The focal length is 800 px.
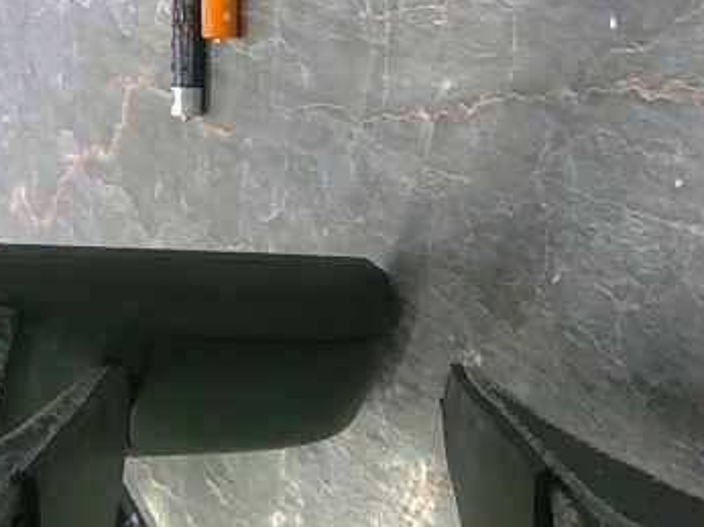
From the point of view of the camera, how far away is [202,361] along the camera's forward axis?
0.502 ft

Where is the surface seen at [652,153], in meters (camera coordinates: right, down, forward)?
(0.049, -0.018, 0.133)

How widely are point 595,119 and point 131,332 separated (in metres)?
0.091

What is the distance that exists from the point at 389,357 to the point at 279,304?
40 mm

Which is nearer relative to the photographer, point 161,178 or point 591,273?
point 591,273

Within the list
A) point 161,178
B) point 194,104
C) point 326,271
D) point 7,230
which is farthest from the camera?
point 7,230

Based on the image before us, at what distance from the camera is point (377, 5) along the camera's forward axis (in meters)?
0.182

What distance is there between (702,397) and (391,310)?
0.239 feet

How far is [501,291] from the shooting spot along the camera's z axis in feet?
0.530

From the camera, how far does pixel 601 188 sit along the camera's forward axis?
14.1 cm

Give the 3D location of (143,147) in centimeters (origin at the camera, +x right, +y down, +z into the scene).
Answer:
(-7.7, -4.3, 29.2)

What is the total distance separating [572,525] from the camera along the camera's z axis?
8.1 centimetres

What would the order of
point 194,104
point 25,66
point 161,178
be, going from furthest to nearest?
point 25,66, point 161,178, point 194,104

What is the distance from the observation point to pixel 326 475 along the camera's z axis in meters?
0.218

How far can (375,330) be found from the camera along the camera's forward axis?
0.588 ft

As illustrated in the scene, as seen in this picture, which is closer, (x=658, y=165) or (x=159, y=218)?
(x=658, y=165)

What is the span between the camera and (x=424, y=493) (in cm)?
18.7

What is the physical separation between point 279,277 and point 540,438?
0.245ft

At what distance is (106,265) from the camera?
0.486ft

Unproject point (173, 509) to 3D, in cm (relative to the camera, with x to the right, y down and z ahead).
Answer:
(-7.0, 9.7, 30.6)

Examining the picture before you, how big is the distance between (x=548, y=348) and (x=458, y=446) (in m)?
0.031

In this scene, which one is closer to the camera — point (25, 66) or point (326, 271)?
point (326, 271)
